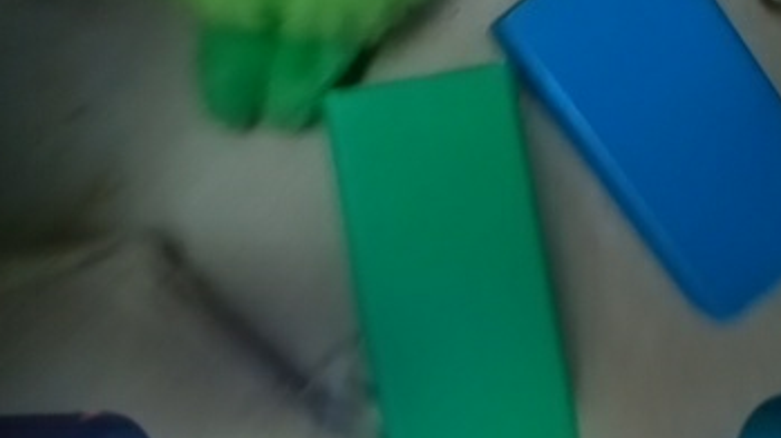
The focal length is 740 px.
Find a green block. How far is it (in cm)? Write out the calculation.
Pixel: (433, 173)
Endpoints: (356, 301), (545, 265)
Apparent span = √((545 − 356)² + (301 − 265)²) = 192 px
Physical span ≈ 2.9 cm
Depth = focal length × physical span ÷ apparent span = 740 × 2.9 ÷ 192 = 11.2 cm
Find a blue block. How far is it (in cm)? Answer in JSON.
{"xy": [623, 41], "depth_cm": 11.1}
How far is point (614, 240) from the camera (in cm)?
12.3
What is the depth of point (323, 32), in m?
0.099
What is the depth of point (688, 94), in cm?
11.2
